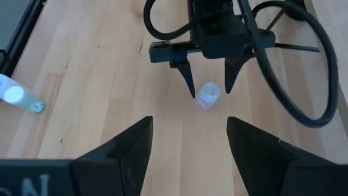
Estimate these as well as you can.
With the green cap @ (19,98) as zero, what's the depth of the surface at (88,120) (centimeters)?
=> Approximately 5.7 centimeters.
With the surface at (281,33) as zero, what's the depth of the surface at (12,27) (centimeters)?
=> Approximately -8.4 centimeters.
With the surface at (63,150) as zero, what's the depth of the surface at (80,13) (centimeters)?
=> Approximately 11.2 centimeters.
